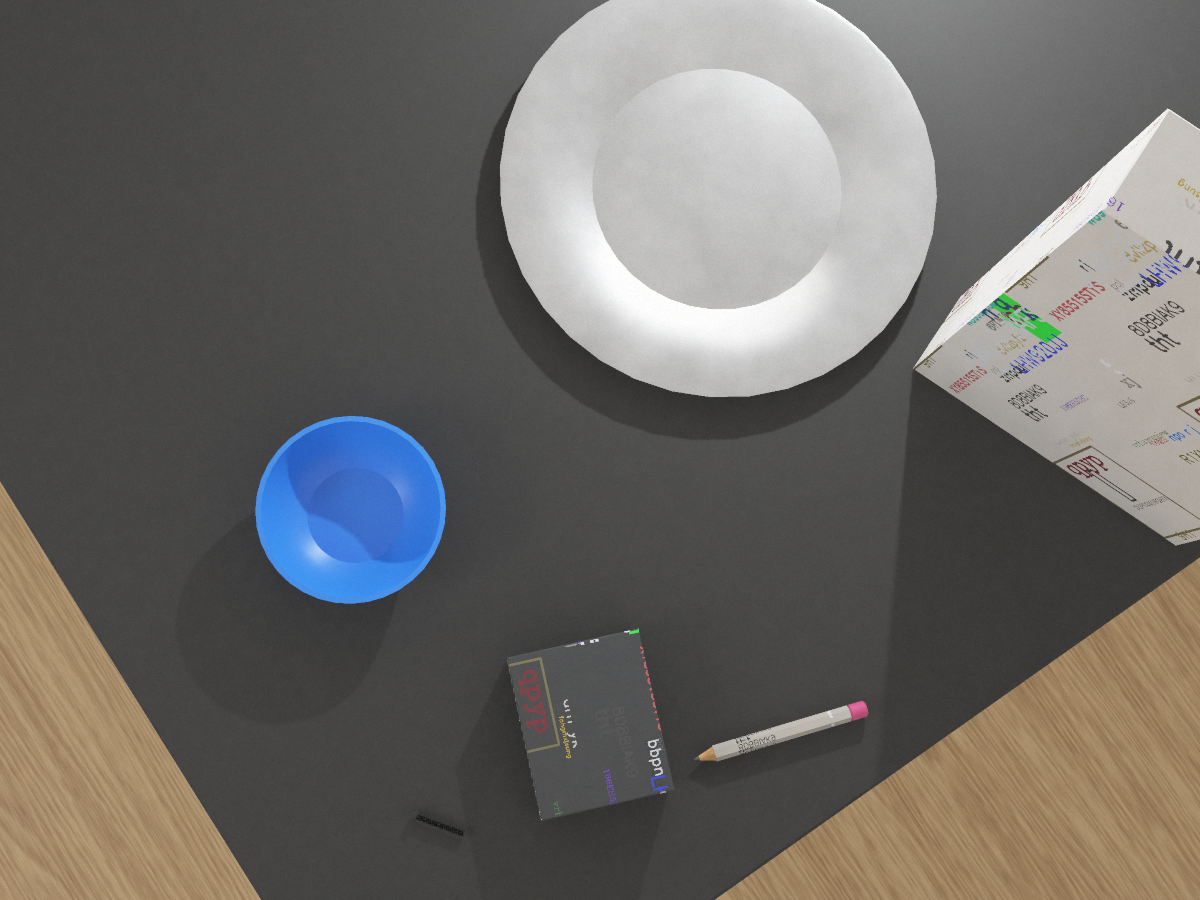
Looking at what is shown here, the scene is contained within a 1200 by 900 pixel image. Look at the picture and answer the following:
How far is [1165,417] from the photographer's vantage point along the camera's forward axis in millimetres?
808

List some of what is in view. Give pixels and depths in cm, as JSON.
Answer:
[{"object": "pencil", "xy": [785, 732], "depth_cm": 92.2}, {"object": "bolt", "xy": [435, 823], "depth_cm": 90.6}]

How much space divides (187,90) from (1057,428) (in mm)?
549

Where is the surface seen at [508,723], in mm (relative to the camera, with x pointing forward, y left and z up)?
(922, 52, -156)

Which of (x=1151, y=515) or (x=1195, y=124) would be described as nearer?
(x=1151, y=515)

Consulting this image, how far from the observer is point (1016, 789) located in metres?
1.84

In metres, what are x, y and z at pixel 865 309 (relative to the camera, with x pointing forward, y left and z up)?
(0.961, -0.158, 0.084)

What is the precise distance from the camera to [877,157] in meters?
0.98

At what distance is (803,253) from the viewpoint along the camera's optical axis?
0.97m

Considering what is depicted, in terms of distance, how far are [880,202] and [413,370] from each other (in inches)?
11.75

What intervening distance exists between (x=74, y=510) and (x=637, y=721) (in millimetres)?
344

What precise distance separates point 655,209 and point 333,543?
27.6cm

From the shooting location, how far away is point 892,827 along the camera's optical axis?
5.988 ft

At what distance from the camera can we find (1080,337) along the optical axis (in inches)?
30.95

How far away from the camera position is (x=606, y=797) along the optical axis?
88.9 cm

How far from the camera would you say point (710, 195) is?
3.202ft
